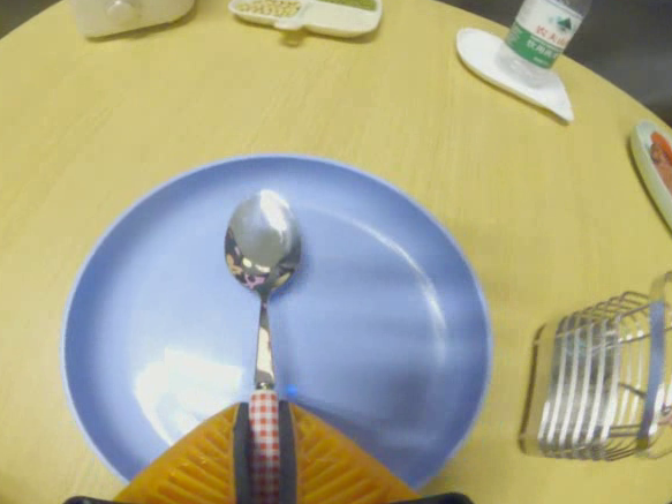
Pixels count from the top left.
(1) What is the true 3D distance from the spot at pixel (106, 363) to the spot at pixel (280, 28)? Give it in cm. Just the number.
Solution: 34.9
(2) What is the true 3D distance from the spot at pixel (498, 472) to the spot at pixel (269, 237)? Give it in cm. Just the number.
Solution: 22.0
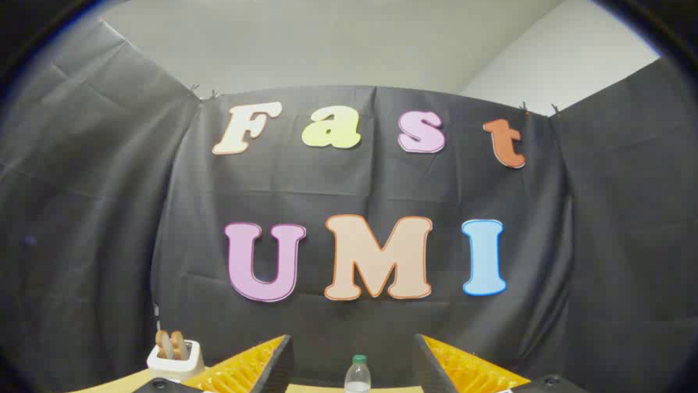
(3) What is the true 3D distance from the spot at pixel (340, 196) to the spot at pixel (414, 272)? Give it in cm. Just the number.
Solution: 37.8
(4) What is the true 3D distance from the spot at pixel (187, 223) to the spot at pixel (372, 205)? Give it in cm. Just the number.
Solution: 70.5
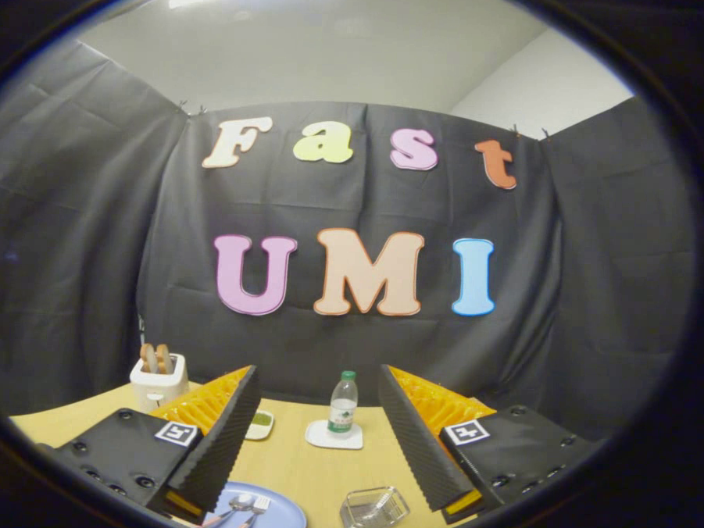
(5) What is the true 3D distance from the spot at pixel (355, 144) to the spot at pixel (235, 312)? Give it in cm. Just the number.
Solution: 81.7
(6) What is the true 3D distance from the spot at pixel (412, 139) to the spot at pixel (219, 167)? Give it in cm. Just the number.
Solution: 78.3
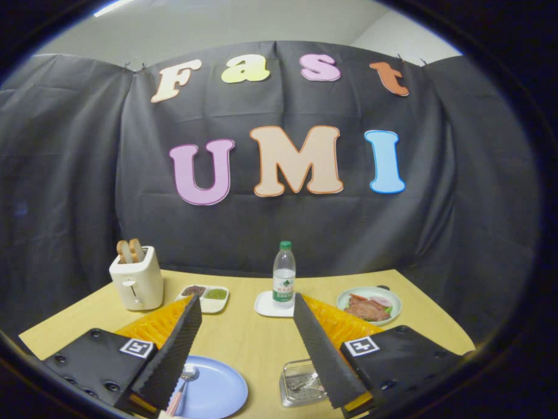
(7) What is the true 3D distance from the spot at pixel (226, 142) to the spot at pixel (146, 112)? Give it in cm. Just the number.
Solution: 51.3
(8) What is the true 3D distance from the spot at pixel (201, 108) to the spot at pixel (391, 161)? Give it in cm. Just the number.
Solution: 82.9
